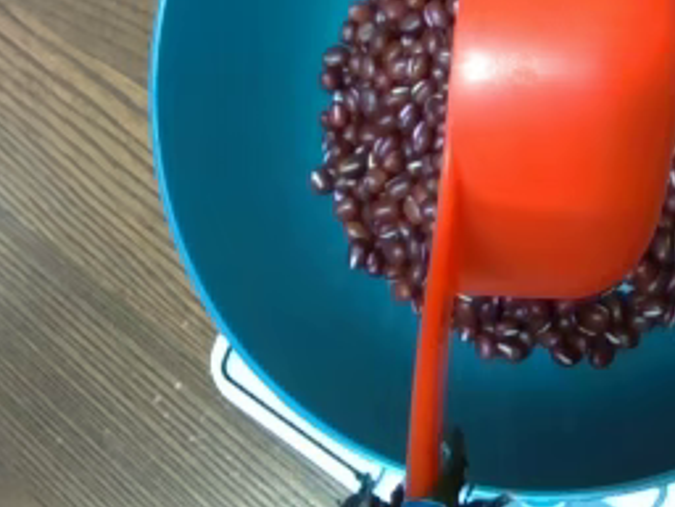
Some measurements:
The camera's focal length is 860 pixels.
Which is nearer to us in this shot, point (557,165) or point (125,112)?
Point (557,165), I think.
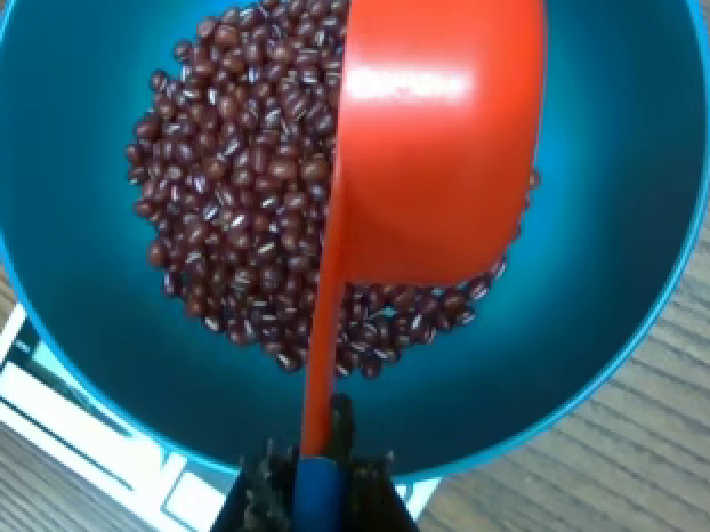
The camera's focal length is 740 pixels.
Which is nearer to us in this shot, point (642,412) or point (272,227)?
Point (272,227), I think.
